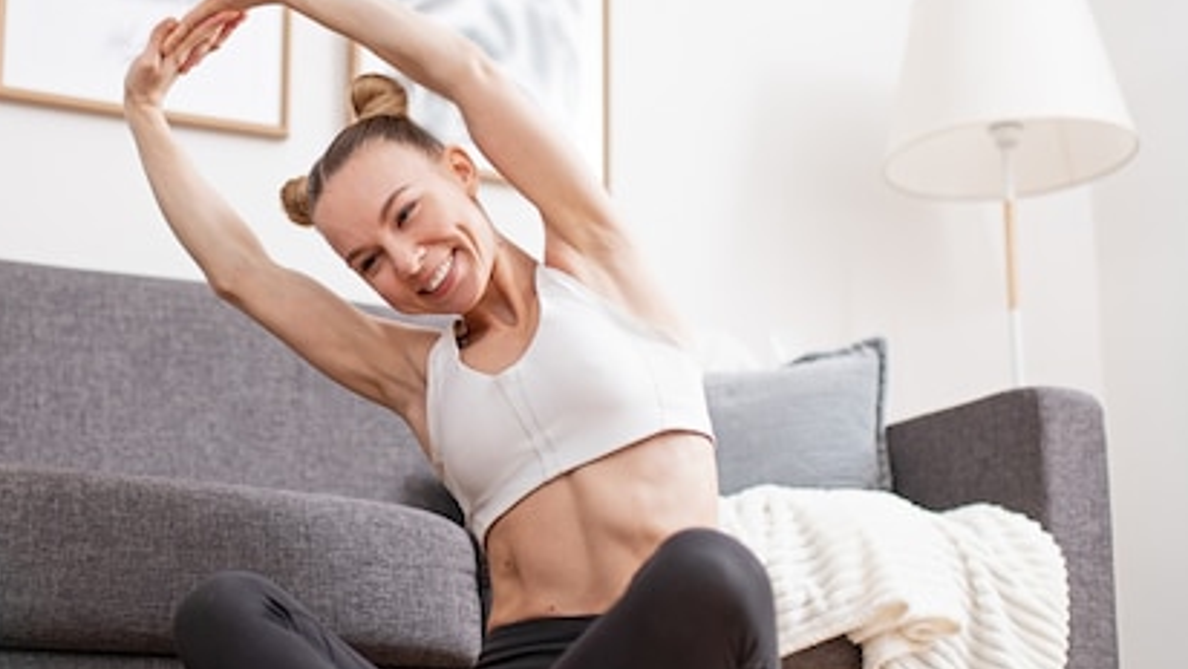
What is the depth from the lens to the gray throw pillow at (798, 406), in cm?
283.6
